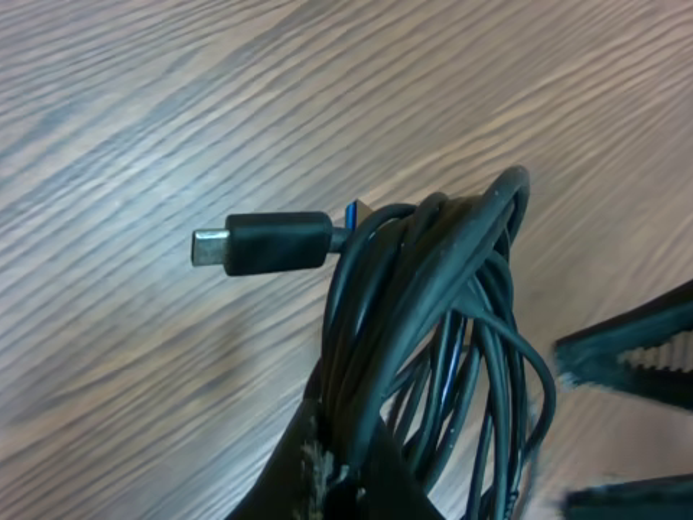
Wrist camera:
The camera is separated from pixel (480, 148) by 325 mm.
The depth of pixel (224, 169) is 261 mm.
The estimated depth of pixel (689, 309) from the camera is 172 mm.
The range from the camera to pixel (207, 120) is 260 mm.
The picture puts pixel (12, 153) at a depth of 225 mm.
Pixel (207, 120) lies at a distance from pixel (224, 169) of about 29 mm.
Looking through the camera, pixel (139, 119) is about 247 mm away.
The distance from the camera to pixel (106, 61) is 244 mm.
